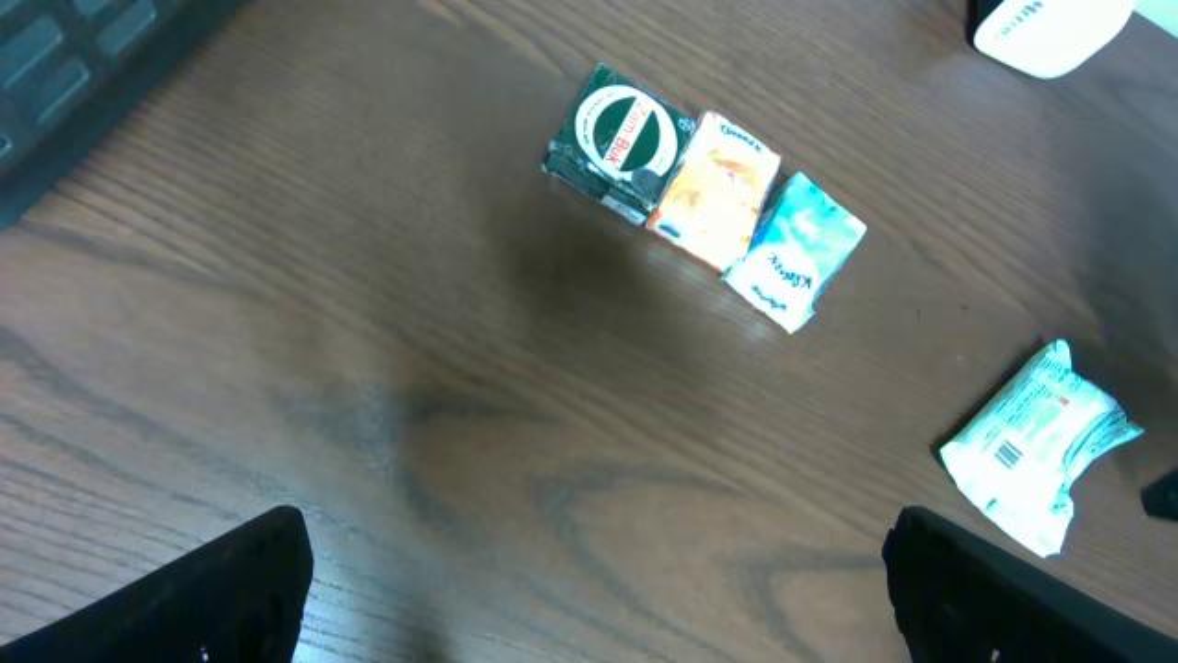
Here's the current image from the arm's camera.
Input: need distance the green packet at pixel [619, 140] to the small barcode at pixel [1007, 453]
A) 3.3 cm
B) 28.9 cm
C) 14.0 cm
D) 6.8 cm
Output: B)
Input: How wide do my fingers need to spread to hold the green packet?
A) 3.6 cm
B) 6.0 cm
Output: B)
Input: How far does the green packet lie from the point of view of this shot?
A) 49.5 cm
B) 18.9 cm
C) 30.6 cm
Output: C)
